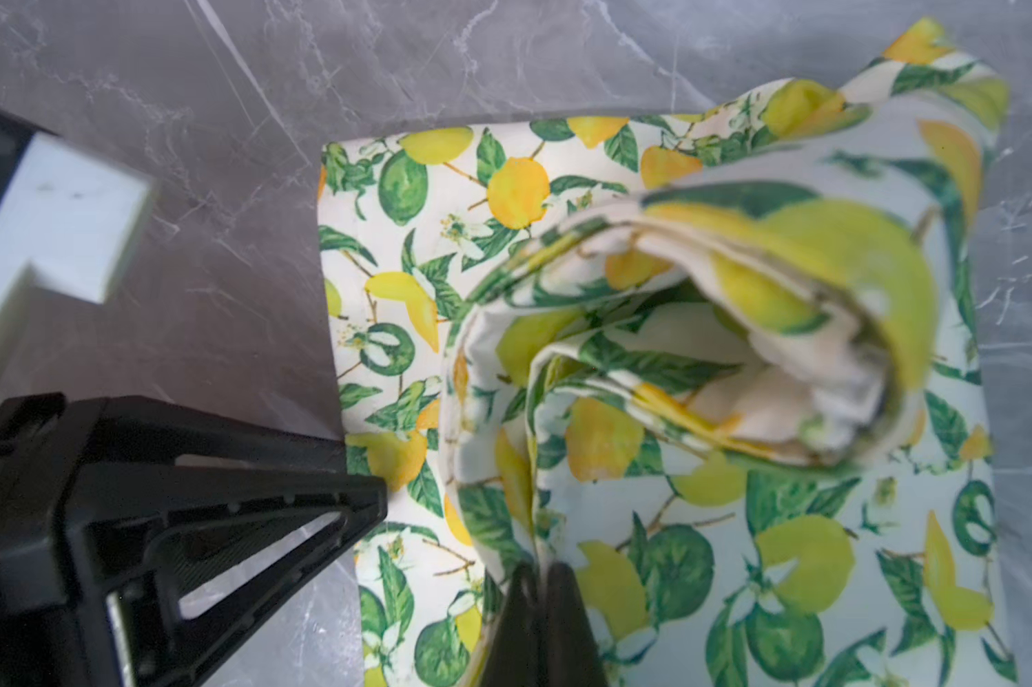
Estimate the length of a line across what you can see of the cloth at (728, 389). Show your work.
Real size ~ 21.6 cm
Opposite edges: (340, 398), (980, 384)
Size in pixels = sqrt((980 - 340)**2 + (398 - 384)**2) = 640 px
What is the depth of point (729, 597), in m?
0.13
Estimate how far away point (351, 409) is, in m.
0.17
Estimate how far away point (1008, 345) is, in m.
0.16
